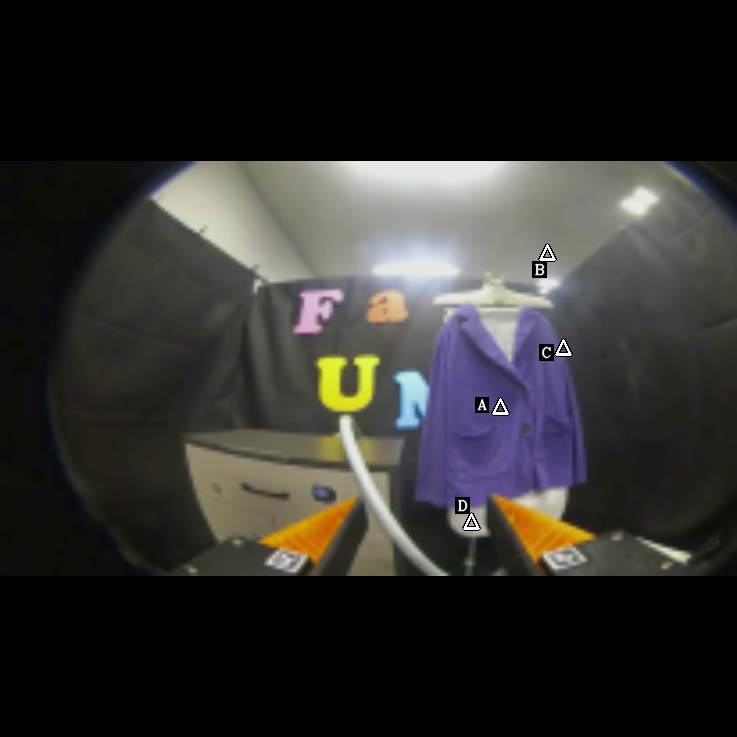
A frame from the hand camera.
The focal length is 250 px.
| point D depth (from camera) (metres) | 0.454 |
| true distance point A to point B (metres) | 3.036 |
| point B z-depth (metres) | 2.192 |
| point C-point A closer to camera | point A |
